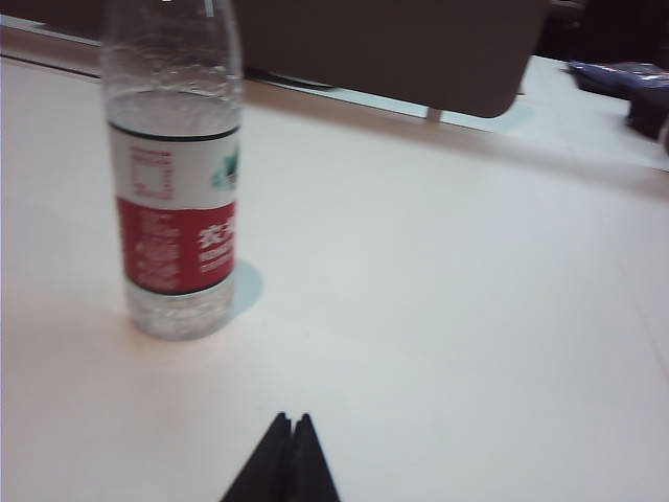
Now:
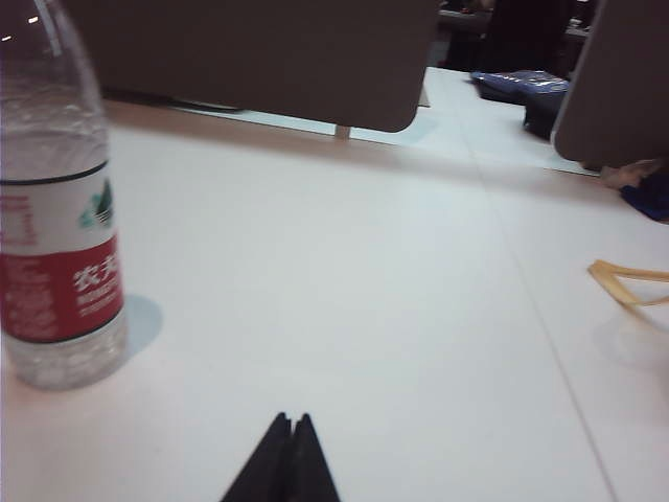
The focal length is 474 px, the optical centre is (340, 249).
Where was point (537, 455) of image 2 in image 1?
[641, 465]
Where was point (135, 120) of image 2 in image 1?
hidden
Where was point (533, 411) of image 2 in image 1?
[638, 420]
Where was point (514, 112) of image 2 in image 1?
[616, 106]
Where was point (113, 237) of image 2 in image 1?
[235, 200]
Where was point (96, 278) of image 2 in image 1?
[218, 237]
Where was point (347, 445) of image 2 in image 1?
[442, 428]
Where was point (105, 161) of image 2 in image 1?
[238, 125]
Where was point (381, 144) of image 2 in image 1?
[472, 130]
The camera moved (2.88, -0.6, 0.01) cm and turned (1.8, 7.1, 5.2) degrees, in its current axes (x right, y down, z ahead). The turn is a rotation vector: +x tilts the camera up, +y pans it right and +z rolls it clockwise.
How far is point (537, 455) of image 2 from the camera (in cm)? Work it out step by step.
Same point in image 1: (641, 465)
Lens distortion: small
With the camera's turn undone = (641, 465) rotated by (-1.8, -7.1, -5.2) degrees = (585, 443)
Shift in x = 585 − 537 = 48 px
Pixels from centre = 585 − 340 = 245 px
Depth = (focal length × move right − pixels from centre × move ahead) ÷ shift = (474 × 2.88 − 245 × 0.01) ÷ 48 = (1365.12 − 2.45) ÷ 48 = 1362.67 ÷ 48 = 28.4 cm
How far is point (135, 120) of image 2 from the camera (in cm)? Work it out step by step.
Same point in image 1: hidden, so can't triangulate
Depth by eye ≈ 66.1 cm
